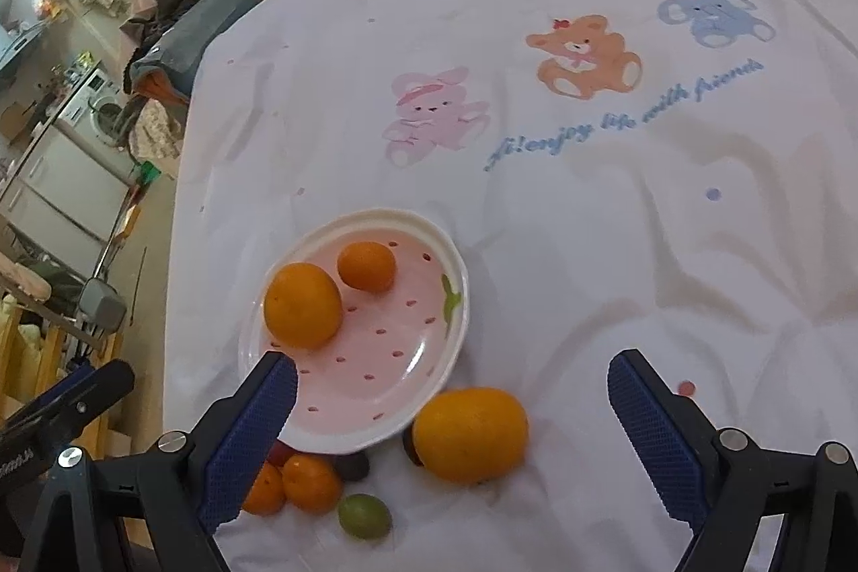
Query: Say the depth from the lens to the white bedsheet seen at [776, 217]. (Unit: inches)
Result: About 8.3 in.
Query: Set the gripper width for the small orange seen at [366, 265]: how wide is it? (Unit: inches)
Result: About 1.8 in.
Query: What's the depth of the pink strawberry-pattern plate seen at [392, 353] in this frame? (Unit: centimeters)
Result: About 28.7 cm.
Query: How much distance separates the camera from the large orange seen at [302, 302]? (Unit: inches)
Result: About 11.0 in.
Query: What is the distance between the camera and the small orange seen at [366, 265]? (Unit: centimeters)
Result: About 29.9 cm.
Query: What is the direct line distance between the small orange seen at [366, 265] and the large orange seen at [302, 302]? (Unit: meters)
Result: About 0.054 m.
